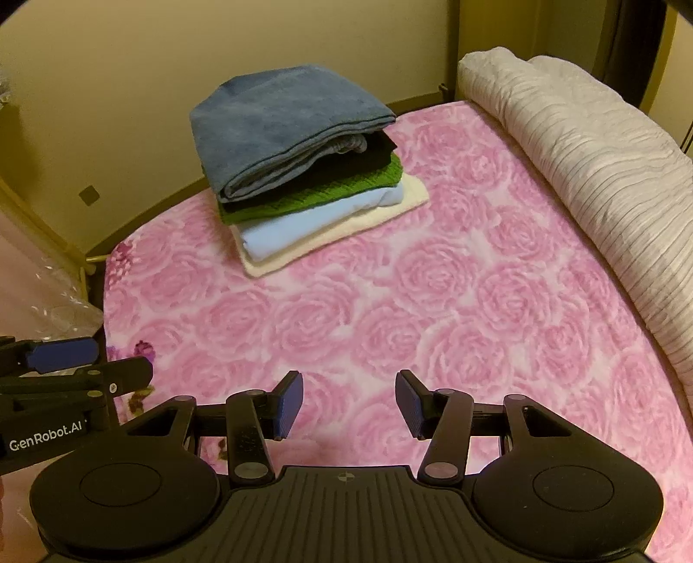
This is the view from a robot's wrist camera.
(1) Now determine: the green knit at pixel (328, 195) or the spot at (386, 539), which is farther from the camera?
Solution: green knit at pixel (328, 195)
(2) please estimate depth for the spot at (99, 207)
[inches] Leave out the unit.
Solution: 47.0
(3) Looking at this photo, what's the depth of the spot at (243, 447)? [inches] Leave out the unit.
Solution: 2.5
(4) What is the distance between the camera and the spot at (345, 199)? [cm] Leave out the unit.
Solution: 46.9
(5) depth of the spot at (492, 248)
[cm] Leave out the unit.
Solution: 49.4
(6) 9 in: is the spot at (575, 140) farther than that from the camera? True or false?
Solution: true
